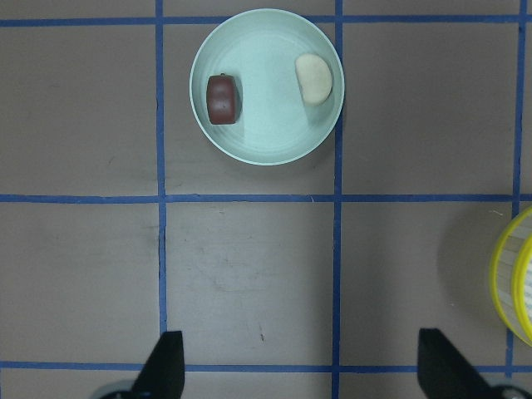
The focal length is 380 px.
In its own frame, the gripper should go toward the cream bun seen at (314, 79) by forty-five millimetres right and one hundred seventy-four millimetres up.
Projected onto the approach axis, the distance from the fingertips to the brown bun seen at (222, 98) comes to three hundred thirty-seven millimetres.
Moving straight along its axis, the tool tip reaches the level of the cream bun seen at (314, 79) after three hundred thirty-six millimetres.
